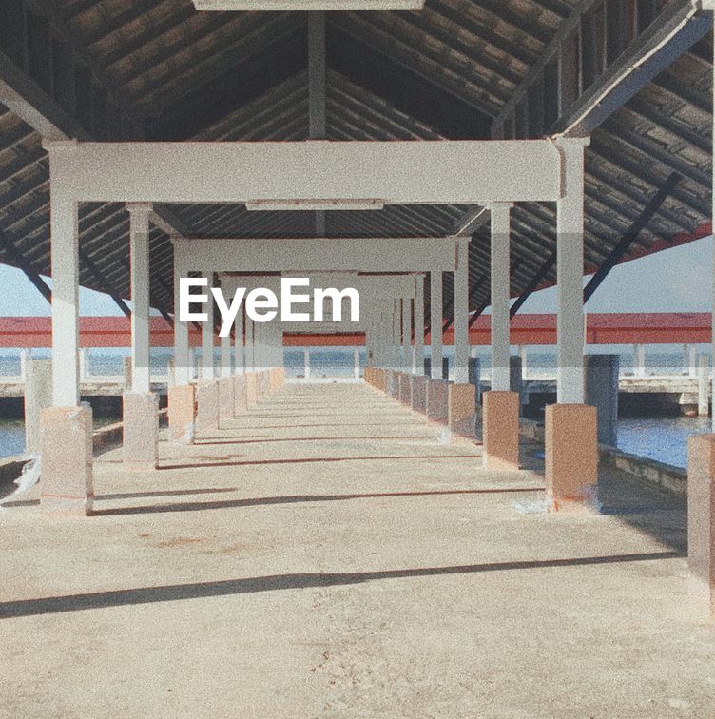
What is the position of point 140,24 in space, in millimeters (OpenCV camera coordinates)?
(-2701, -4169, 14304)

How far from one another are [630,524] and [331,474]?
6086mm

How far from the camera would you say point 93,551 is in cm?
1143

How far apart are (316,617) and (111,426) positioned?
18.0m

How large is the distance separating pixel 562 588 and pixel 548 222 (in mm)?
16477

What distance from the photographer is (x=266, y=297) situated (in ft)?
146

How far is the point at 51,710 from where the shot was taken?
6.30 metres

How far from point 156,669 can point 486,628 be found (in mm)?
2371

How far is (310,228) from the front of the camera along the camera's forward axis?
2941cm

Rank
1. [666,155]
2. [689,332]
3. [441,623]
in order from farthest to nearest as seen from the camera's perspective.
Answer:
[689,332] > [666,155] > [441,623]

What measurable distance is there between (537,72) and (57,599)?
9.23 m

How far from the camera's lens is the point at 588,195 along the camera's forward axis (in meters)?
22.4

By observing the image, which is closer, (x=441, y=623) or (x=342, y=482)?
(x=441, y=623)

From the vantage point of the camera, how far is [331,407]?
1527 inches

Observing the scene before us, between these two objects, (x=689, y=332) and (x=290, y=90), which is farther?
(x=689, y=332)

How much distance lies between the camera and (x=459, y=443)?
2377 centimetres

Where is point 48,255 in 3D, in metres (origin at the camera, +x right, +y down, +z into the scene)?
(-7.12, -2.39, 26.63)

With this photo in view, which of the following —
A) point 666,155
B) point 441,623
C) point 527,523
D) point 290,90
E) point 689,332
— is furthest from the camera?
point 689,332

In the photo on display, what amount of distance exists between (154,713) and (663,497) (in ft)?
34.7

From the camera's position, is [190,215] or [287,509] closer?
[287,509]

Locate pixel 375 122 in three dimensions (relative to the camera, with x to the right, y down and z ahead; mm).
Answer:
(326, -4402, 21562)

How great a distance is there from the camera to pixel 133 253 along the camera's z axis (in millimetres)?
19934

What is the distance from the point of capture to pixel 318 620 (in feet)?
27.6
